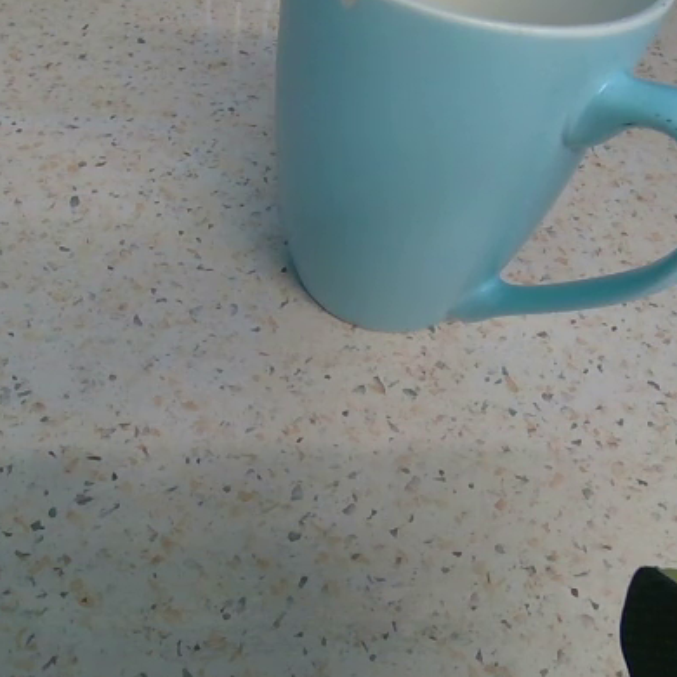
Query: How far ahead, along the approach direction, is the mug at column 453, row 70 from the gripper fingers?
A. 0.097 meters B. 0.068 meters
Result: B
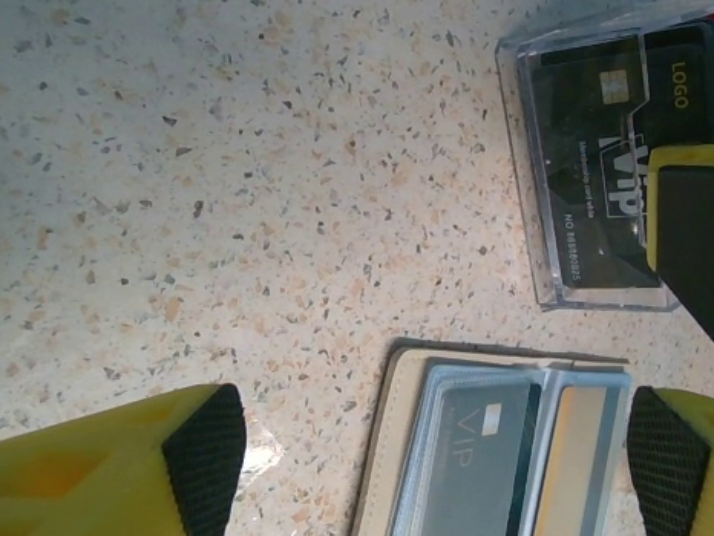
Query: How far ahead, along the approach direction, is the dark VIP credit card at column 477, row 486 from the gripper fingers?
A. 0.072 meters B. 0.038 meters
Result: A
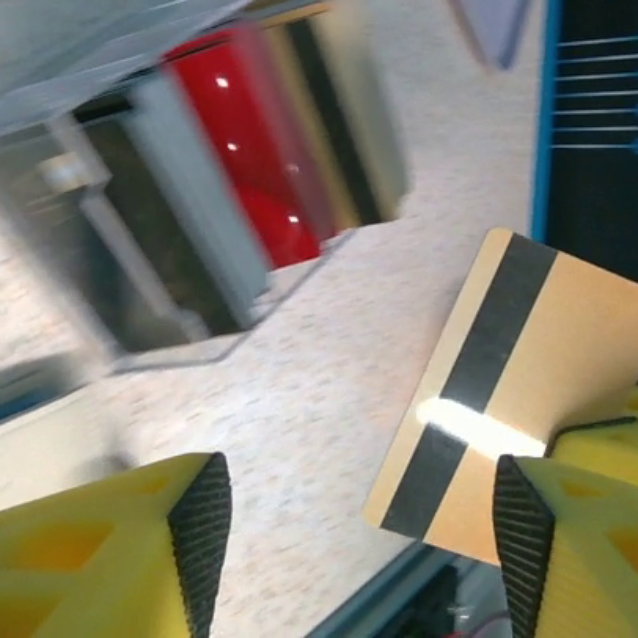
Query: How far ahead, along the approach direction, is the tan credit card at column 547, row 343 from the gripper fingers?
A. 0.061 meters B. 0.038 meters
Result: A
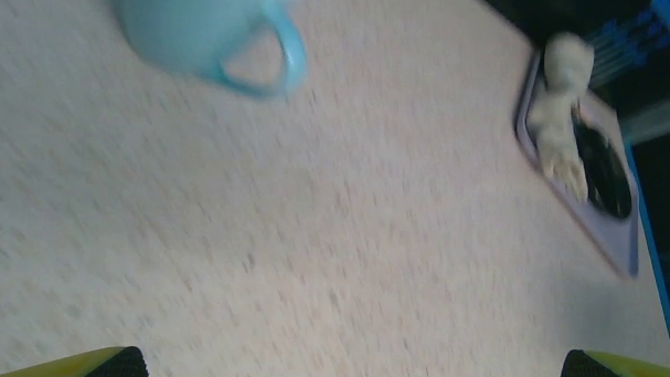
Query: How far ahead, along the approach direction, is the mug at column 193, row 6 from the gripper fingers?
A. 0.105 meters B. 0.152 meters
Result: B
